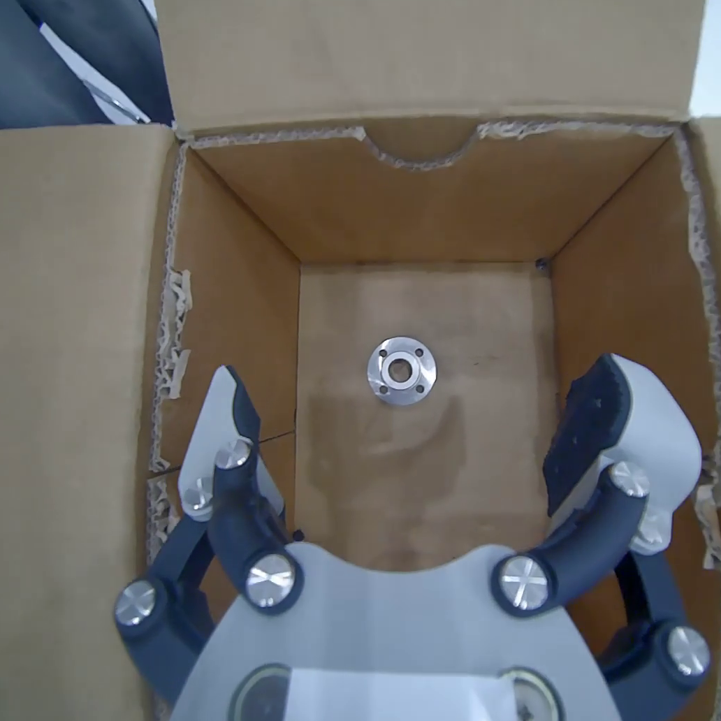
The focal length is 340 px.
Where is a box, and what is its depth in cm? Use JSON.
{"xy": [489, 180], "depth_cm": 17.6}
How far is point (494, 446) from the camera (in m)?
0.27
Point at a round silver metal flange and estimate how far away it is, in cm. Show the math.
Pixel: (402, 372)
Edge pixels: (367, 370), (436, 370)
Span in pixels = 436 - 367 = 69 px
Real span ≈ 5.7 cm
Distance = focal length · real span / span in pixels = 340 · 5.7 / 69 = 28.1 cm
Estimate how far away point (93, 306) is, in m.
0.13
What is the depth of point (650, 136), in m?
0.14
